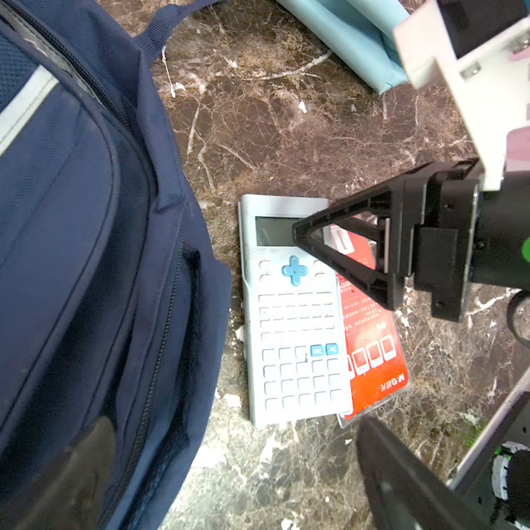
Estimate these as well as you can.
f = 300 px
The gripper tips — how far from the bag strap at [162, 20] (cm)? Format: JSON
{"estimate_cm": 28.8}
